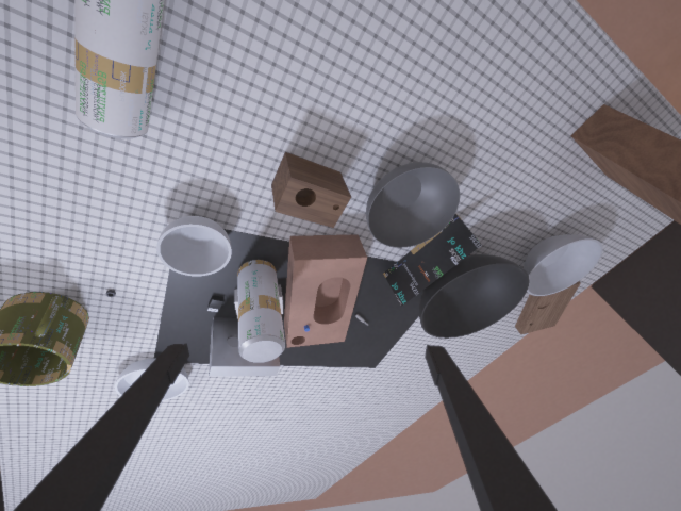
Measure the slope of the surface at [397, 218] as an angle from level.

34 degrees

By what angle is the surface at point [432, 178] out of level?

37 degrees

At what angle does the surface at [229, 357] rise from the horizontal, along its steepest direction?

90 degrees

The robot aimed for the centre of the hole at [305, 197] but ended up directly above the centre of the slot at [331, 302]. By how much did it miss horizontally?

0.191 metres

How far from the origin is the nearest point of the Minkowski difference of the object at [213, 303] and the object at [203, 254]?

0.083 metres

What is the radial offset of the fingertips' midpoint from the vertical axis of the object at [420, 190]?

0.209 metres

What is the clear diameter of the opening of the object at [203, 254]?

0.074 metres

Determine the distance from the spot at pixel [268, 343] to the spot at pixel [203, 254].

0.144 metres

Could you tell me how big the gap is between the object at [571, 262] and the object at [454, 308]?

0.015 metres

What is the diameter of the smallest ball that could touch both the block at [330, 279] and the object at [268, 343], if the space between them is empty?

0.017 metres

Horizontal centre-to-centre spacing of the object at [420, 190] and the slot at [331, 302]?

0.179 metres

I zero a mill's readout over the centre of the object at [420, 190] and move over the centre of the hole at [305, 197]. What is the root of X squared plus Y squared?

0.141 metres

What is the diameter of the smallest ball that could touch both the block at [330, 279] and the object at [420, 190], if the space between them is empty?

0.026 metres

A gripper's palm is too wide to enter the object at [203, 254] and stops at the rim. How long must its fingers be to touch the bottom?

0.035 metres

